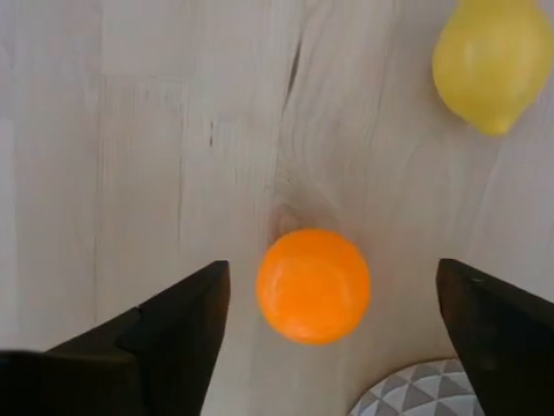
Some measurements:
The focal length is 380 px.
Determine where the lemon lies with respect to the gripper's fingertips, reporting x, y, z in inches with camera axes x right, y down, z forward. [2.5, -3.1, 1.0]
